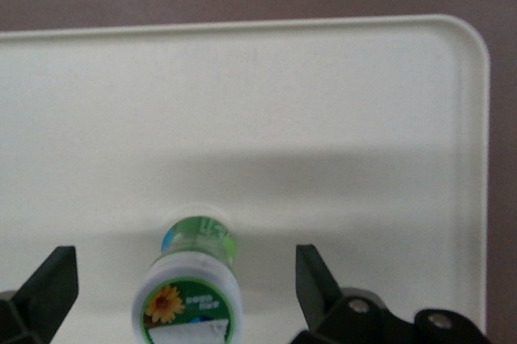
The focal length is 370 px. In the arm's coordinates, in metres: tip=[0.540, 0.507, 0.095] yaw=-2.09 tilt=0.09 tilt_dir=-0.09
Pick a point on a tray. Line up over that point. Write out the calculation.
Tray: pixel (333, 134)
Where the gripper would land: (204, 190)
Error right in the picture: about 0.088 m
Error up in the picture: about 0.037 m
Picture right, in the arm's axes = (cos(yaw), sin(yaw)) = (cos(-2.09), sin(-2.09)) = (-0.496, -0.868)
Picture up, in the arm's axes = (-sin(yaw), cos(yaw)) = (0.868, -0.496)
Move = error right * picture right + error up * picture up = 0.088 * (-0.496, -0.868) + 0.037 * (0.868, -0.496) = (-0.012, -0.095) m
Goal = tip + move = (0.540, 0.507) + (-0.012, -0.095) = (0.528, 0.412) m
Length of the move = sqrt((-0.012)^2 + (-0.095)^2) = 0.096 m
Lined up already (within 0.02 m)? 0.096 >= 0.02, so no
